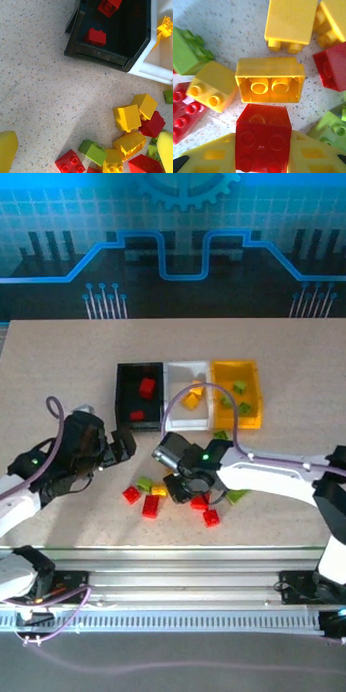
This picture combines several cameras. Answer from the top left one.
Q: distance from camera to the surface at column 57, row 112? No need to be exact.
A: about 23cm
Q: For this image, determine the depth of the black bin at column 96, row 57. No need to be exact.
A: about 23cm
Q: Estimate how far from the lens the white bin at column 158, row 74 is. No need to be exact.
A: about 27cm
Q: Determine the distance from the yellow lego at column 165, row 27 to the white bin at column 158, row 74. No need to be exact.
A: about 11cm
